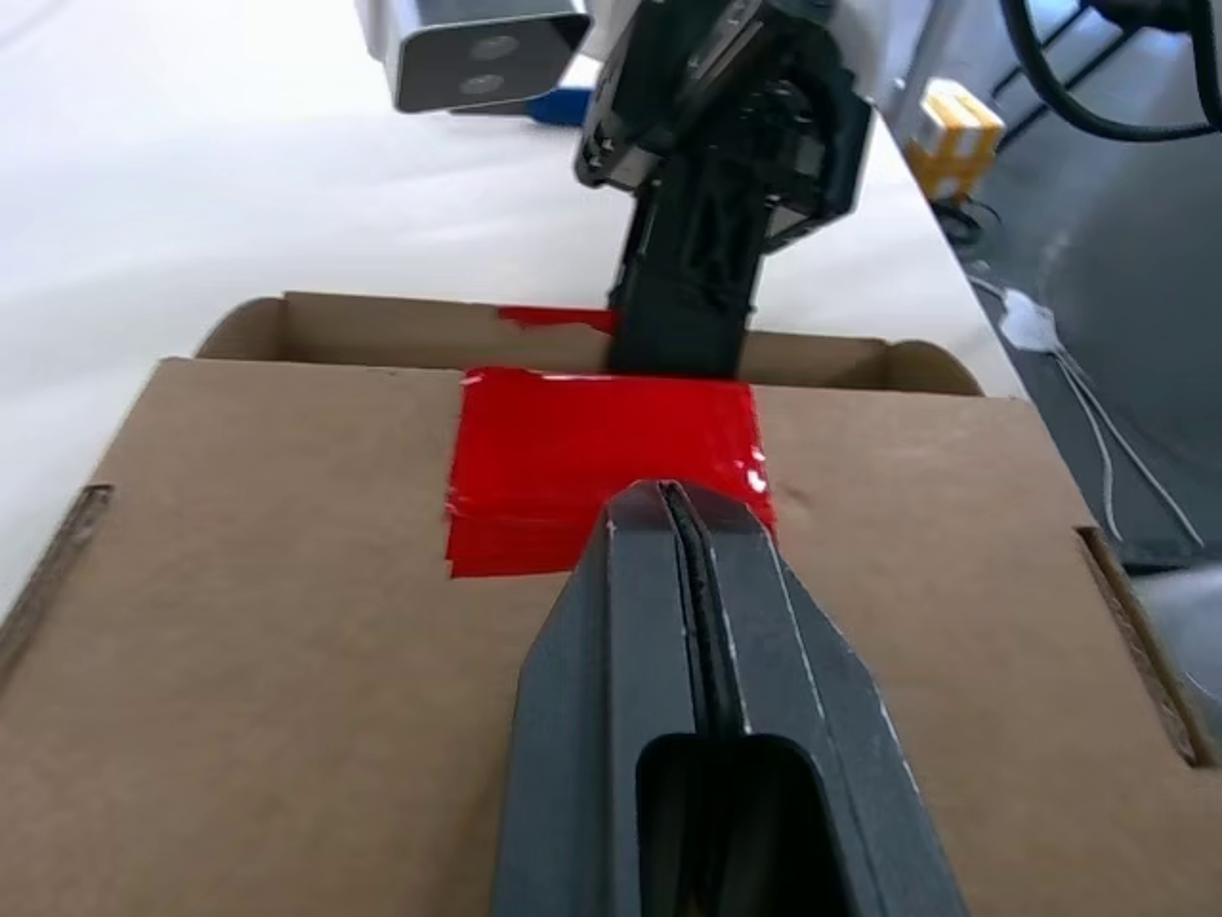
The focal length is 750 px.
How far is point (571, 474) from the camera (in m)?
0.107
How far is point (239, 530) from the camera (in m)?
0.100
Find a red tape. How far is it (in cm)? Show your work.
Location: (548, 447)
Edges: (451, 472), (764, 472)
Span in the image = 764 - 451 = 313 px
Physical span ≈ 4.6 cm
Depth = focal length · physical span / span in the image = 750 · 4.6 / 313 = 11.0 cm
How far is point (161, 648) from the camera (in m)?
0.088
